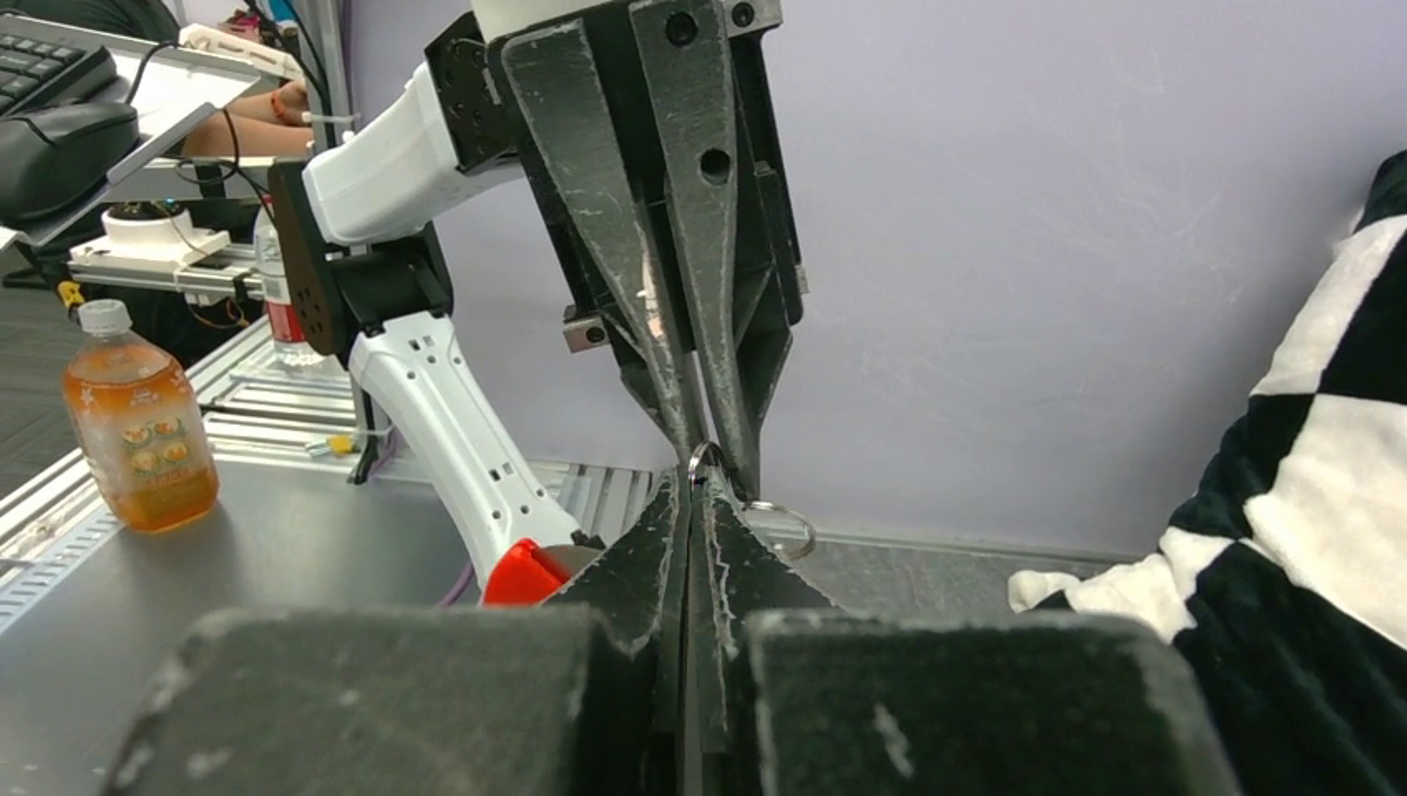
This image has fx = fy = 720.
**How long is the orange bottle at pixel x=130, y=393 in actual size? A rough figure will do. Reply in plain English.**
It's 21 cm long.

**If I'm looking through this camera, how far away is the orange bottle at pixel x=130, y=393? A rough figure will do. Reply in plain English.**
58 cm from the camera.

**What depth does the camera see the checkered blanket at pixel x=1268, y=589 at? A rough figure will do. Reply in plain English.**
46 cm.

